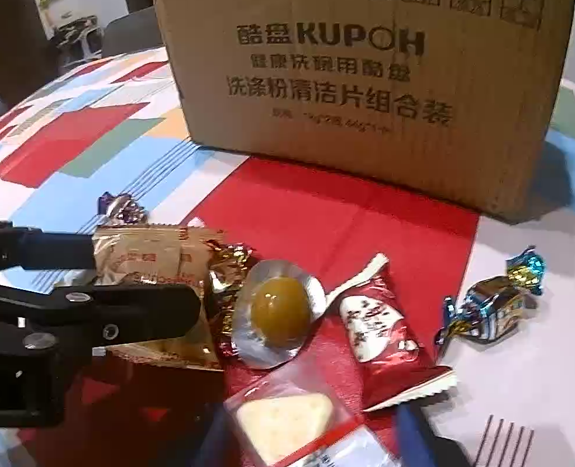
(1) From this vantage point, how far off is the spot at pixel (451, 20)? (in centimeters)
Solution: About 12.5 cm.
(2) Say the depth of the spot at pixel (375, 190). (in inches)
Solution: About 8.2 in.
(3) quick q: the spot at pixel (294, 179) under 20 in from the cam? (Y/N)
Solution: Y.
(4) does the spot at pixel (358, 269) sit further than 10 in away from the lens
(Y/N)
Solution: N.
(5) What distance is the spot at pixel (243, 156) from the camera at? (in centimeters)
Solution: About 25.7 cm.
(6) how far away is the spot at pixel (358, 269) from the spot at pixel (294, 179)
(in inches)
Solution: About 3.3 in.
